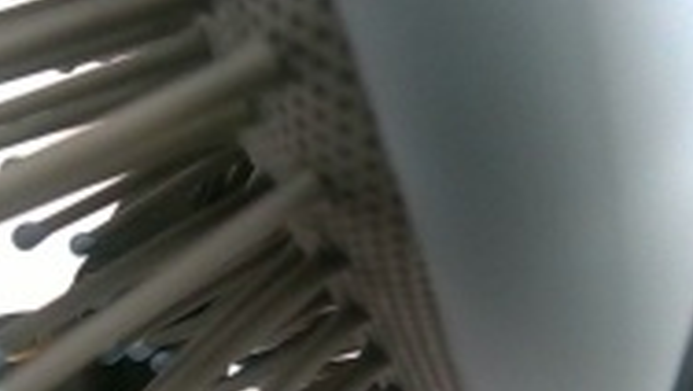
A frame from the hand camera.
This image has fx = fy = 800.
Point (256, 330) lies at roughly 7 cm from the camera.
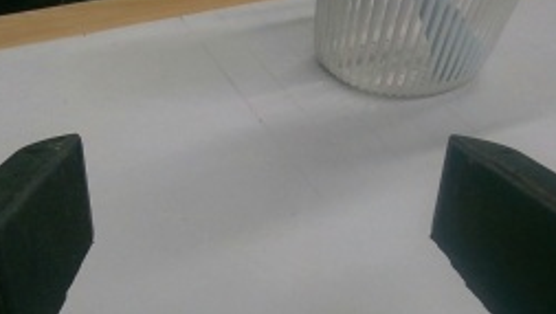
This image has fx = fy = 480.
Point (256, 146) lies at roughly 29 cm from the camera.
